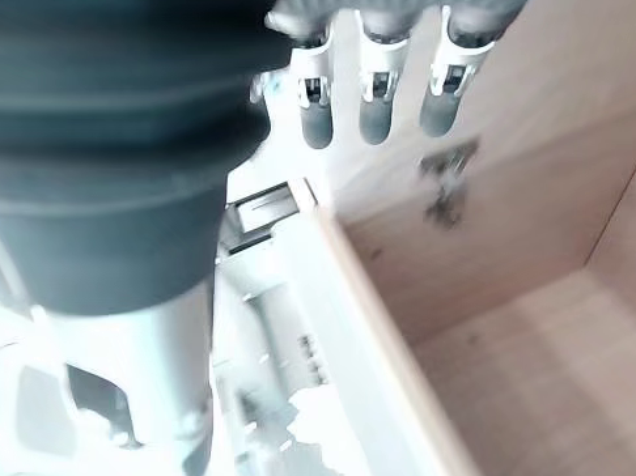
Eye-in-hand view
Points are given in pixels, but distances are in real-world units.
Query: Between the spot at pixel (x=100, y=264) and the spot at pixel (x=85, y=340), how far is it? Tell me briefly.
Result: Somewhere around 25 millimeters.
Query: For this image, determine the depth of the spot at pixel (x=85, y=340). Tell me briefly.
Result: 86 millimeters or so.
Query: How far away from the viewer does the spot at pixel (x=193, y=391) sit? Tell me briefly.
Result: About 106 millimeters.
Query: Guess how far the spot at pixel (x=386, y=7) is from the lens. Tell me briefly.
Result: About 80 millimeters from the camera.
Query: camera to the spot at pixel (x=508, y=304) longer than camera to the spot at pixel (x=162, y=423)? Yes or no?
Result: Yes
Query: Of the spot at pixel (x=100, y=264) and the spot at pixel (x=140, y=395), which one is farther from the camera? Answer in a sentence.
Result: My answer is the spot at pixel (x=140, y=395).
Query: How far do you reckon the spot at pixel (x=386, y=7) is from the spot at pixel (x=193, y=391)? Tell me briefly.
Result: Around 99 millimeters.
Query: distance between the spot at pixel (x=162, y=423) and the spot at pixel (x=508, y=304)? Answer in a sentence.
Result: I'd say 554 millimeters.
